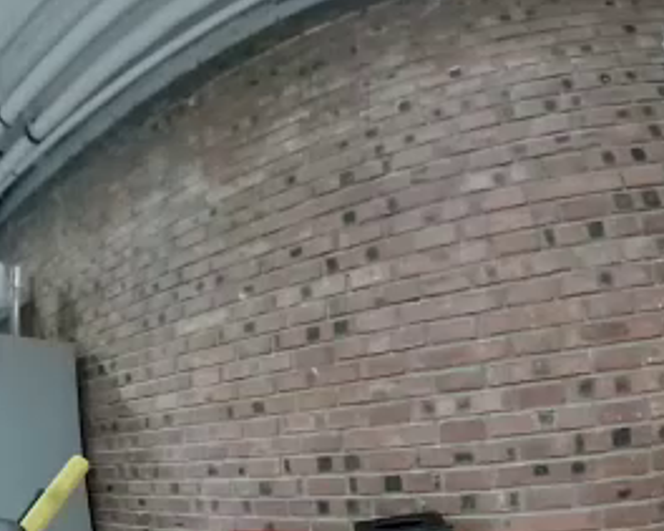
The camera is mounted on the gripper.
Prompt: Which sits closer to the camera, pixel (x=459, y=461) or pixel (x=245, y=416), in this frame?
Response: Pixel (x=459, y=461)

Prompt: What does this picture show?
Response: It shows a reddish-brown brick wall dotted with dark bricks, with grey structures along the left side and a yellow object in the lower left corner.

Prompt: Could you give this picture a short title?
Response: Tilted View of a Brick Wall

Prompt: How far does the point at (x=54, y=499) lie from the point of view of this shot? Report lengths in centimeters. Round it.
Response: 16 cm

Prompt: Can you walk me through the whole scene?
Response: A brick wall with scattered dark bricks fills most of the view, seen at a tilt and slightly curved by the lens. Pale ribbed panelling or piping runs across the upper left, and a plain grey surface stands at the left edge. A yellow object pokes in at the lower left, and part of something black shows at the bottom.

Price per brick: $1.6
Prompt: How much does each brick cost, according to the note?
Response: Each brick costs $1.6.

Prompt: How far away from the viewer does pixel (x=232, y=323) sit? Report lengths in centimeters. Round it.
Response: 109 cm

